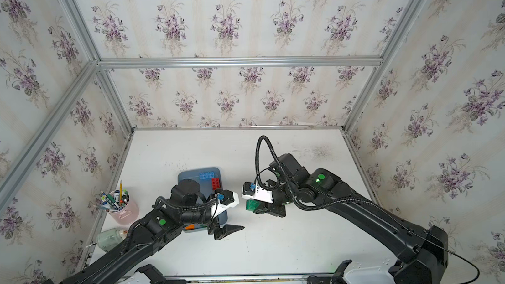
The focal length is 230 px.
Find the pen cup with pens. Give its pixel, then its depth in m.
(121, 207), 0.821 m
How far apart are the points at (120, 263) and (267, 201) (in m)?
0.39
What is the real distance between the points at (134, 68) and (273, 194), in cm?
82.3
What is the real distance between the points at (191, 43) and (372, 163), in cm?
99.0
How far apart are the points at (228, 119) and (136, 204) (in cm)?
62.0
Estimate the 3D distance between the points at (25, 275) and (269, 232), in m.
0.77
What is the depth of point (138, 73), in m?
1.03
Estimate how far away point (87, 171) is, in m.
0.93
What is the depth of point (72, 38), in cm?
83.9
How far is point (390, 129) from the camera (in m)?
0.98
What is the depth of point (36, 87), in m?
0.69
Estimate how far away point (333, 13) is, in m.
0.86
